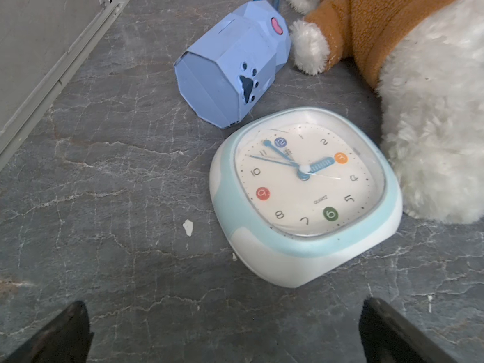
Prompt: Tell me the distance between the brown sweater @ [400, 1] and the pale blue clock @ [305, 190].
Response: Approximately 14.6 cm.

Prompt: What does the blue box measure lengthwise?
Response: Roughly 9.8 cm at its longest.

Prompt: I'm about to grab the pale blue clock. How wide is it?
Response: The pale blue clock: about 9.6 cm.

